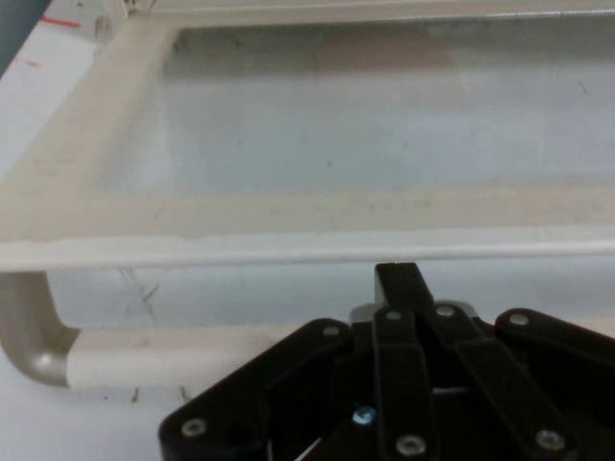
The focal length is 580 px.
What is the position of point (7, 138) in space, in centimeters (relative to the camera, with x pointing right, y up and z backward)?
(-20.1, 6.1, -39.2)

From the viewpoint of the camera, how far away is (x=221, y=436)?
0.103m

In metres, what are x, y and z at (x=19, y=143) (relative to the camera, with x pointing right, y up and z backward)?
(-0.191, 0.057, -0.389)

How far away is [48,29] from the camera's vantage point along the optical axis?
44.5 centimetres

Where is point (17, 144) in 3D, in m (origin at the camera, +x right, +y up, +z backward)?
(-0.192, 0.057, -0.389)

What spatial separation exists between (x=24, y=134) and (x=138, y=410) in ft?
0.675

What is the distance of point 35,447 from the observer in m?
0.306

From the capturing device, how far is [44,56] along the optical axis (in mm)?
431

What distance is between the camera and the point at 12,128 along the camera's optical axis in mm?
396

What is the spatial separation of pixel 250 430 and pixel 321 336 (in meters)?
0.037

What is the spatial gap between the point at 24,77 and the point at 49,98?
1.28 inches

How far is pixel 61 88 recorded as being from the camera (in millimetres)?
413

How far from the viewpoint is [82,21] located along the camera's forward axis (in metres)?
0.446

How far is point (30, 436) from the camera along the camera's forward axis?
1.013ft

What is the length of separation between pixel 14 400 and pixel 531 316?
28.3 centimetres

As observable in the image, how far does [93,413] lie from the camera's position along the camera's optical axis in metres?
0.313
